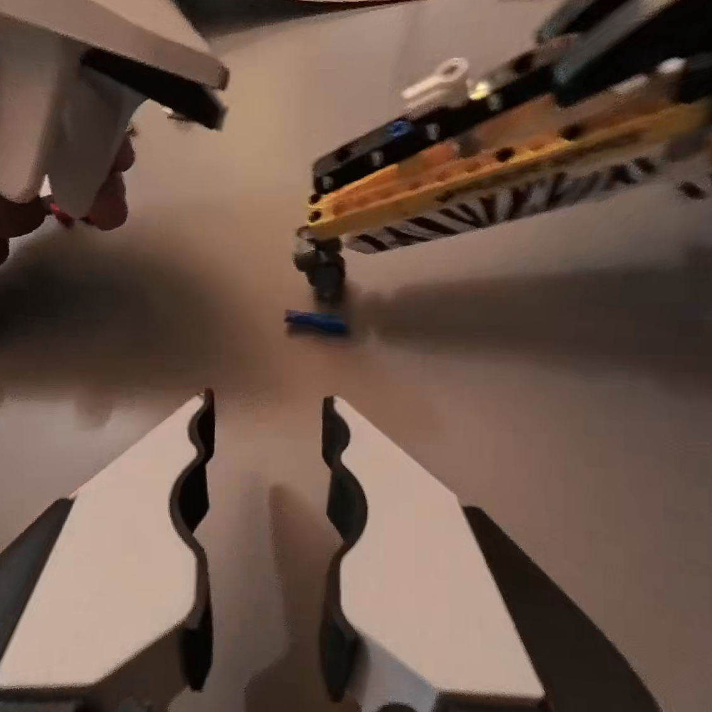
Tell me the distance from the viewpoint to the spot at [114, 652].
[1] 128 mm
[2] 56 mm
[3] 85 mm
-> 2
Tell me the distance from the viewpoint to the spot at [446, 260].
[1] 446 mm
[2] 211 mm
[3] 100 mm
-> 2
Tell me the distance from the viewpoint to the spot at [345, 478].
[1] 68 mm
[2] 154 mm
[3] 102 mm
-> 3
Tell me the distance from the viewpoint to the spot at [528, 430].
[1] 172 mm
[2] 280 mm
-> 1
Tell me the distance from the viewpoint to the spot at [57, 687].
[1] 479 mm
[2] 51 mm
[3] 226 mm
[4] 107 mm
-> 2
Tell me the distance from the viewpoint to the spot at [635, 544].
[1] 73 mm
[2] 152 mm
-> 2
